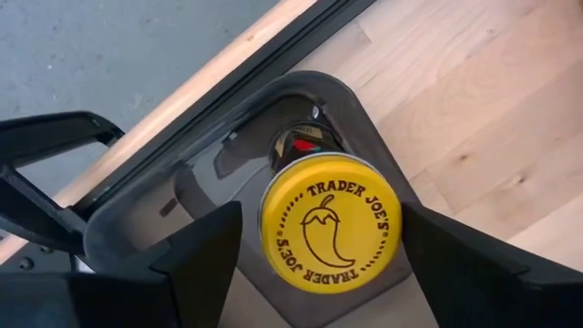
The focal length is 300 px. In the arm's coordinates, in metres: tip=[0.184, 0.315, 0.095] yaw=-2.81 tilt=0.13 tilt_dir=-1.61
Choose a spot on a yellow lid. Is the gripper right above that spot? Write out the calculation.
Yellow lid: pixel (331, 213)
Where the gripper would land: (321, 218)
Offset right in the image: about 0.001 m
Offset up in the image: about 0.008 m
Image right, in the arm's axes = (cos(yaw), sin(yaw)) = (cos(-2.81), sin(-2.81)) = (-0.946, -0.326)
Image up, in the arm's axes = (-sin(yaw), cos(yaw)) = (0.326, -0.946)
Move = offset right * image right + offset up * image up = 0.001 * (-0.946, -0.326) + 0.008 * (0.326, -0.946) = (0.002, -0.008) m
Target = tip + move = (0.184, 0.315) + (0.002, -0.008) = (0.186, 0.307) m
Distance to move = sqrt(0.002^2 + (-0.008)^2) = 0.008 m
Lined up (within 0.02 m)? 0.008 < 0.02, so yes
